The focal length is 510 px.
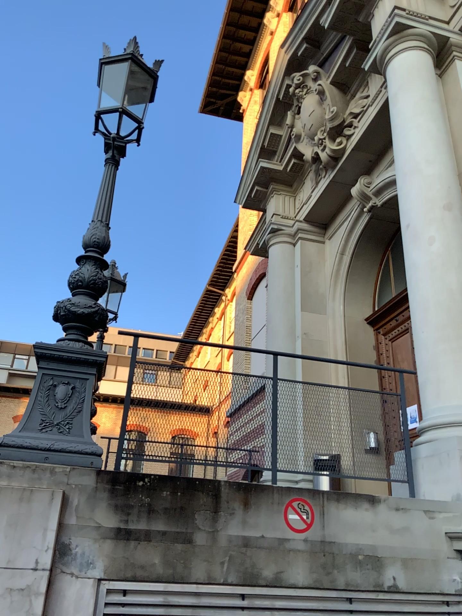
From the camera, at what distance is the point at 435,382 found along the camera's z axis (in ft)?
13.4

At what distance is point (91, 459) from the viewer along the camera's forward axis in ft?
9.77

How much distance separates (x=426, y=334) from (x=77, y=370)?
2.87m

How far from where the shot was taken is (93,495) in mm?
2828

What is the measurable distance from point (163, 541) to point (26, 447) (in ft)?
3.09

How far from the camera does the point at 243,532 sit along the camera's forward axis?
9.71 feet

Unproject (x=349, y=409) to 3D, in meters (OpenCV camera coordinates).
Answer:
(0.91, 0.82, 3.88)

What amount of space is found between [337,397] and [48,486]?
2.13 metres

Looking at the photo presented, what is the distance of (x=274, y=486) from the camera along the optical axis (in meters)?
3.20

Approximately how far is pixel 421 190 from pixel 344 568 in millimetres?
3437

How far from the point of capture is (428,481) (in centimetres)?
378

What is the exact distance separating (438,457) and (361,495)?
2.79 ft

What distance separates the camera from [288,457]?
3.65m

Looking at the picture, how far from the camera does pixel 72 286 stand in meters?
3.55

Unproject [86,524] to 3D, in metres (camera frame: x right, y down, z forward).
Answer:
(-0.78, 1.21, 2.76)

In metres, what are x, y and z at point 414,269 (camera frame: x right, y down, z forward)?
(1.68, -0.29, 4.65)

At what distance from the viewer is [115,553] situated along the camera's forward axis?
2750 mm
